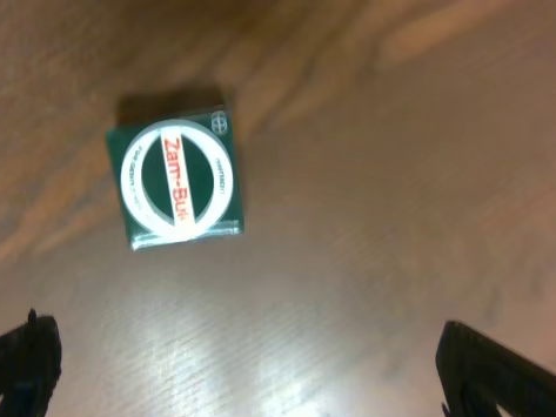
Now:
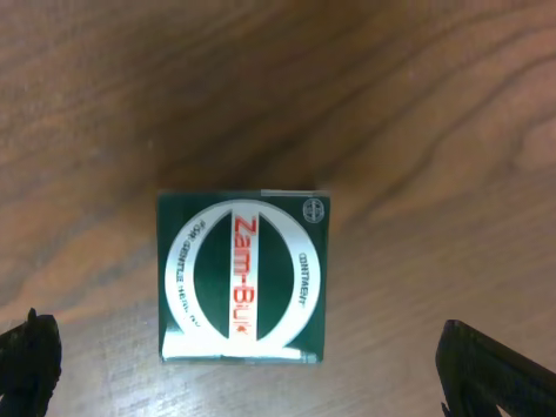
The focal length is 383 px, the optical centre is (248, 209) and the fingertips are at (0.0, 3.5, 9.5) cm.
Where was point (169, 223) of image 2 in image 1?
[117, 152]
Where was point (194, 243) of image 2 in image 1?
[137, 163]
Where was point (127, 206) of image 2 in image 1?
[85, 146]
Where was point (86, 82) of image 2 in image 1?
[30, 53]
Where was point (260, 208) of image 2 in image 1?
[180, 129]
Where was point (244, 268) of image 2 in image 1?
[177, 175]
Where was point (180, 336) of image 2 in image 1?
[142, 231]
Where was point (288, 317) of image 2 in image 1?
[214, 203]
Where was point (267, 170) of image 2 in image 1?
[187, 100]
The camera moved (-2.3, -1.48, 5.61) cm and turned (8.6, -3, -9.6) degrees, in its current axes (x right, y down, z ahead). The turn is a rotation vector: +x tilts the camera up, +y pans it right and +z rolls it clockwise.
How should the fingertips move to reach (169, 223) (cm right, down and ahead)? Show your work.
Same point in image 1: (117, 152)
Lens distortion: small
Without the rotation = (117, 152) rotated by (-8.6, 3, 9.6) degrees = (147, 191)
Shift in y = 191 - 223 = -32 px
Pixels from centre = 191 - 209 = -18 px
Depth = (focal length · move down - pixels from centre · move ahead) / shift = (383 · (-1.48) - (-18) · 5.61) / (-32) = (-566.84 - (-100.98)) / (-32) = -465.86 / (-32) = 14.6 cm
Right of the camera = (x - centre x) · depth / focal length = (169 - 248) · 14.6 / 383 = -3.0 cm
Down from the camera = (y - centre y) · depth / focal length = (223 - 209) · 14.6 / 383 = 0.5 cm
From the fingertips = (right, down, depth) - fingertips = (-3.0, 0.5, 14.6) - (0.0, 3.5, 9.5) = (-3.0, -3.0, 5.1) cm
Would closing now pinch that exact spot? no
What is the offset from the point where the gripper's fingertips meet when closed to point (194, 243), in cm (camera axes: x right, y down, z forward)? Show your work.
Same point in image 1: (137, 163)
Lens distortion: small
Without the rotation = (137, 163) rotated by (-8.6, 3, 9.6) degrees = (164, 205)
Shift in y = 205 - 243 = -38 px
Pixels from centre = 205 - 209 = -4 px
Depth = (focal length · move down - pixels from centre · move ahead) / shift = (383 · (-1.48) - (-4) · 5.61) / (-38) = (-566.84 - (-22.44)) / (-38) = -544.4 / (-38) = 14.3 cm
Right of the camera = (x - centre x) · depth / focal length = (194 - 248) · 14.3 / 383 = -2.0 cm
Down from the camera = (y - centre y) · depth / focal length = (243 - 209) · 14.3 / 383 = 1.3 cm
From the fingertips = (right, down, depth) - fingertips = (-2.0, 1.3, 14.3) - (0.0, 3.5, 9.5) = (-2.0, -2.2, 4.8) cm
Would closing now pinch that exact spot? no
